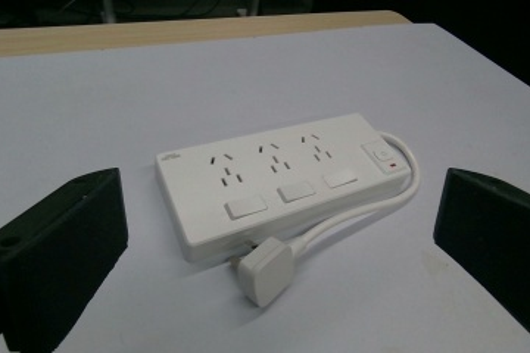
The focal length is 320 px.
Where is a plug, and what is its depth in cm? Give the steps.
Pixel: (267, 266)
Opposite edges: (241, 286), (294, 257)
Apparent size = √((294 - 241)² + (286 - 257)²) = 60 px
Physical size ≈ 4.0 cm
Depth = focal length · physical size / apparent size = 320 · 4.0 / 60 = 21.3 cm
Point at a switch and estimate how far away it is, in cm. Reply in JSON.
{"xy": [299, 190], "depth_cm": 25.3}
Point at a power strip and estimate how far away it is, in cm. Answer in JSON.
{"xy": [253, 187], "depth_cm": 24.9}
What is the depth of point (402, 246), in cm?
26.5
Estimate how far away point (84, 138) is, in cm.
28.4
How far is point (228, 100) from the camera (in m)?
0.351
